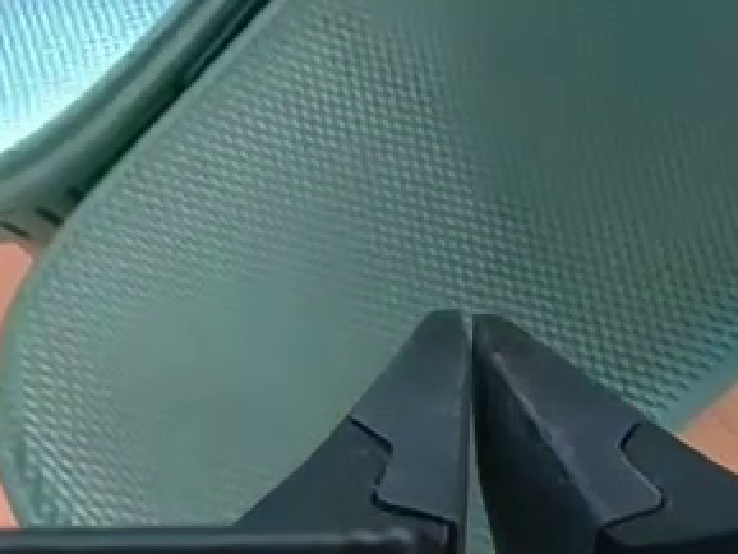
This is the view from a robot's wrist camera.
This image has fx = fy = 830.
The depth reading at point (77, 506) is 0.115 meters.
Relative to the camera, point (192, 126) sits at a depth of 0.118 meters.
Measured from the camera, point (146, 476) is 0.115 meters away.
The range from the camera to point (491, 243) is 0.112 meters.
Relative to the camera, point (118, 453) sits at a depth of 0.115 meters.
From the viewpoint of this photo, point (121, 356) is 0.116 meters away.
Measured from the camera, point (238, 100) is 0.118 meters away.
